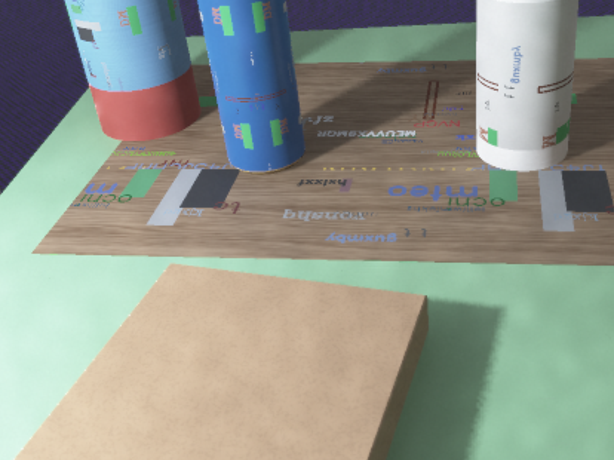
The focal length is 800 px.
Q: How far from the camera would you say the box at pixel (217, 429) is (cm)? Digits only.
A: 32.4
Q: Would you say the can at pixel (251, 60) is behind point (177, 92), depth-wise, from the camera's view?
A: No
Q: How far off is point (91, 23) from whoever took this picture (cm)? Digits only.
A: 54.8
Q: i need the depth for the bottle at pixel (527, 20)
(Unit: cm) Digits only.
A: 44.4
Q: What is the depth value of point (564, 241) (cm)? Digits only.
A: 43.5
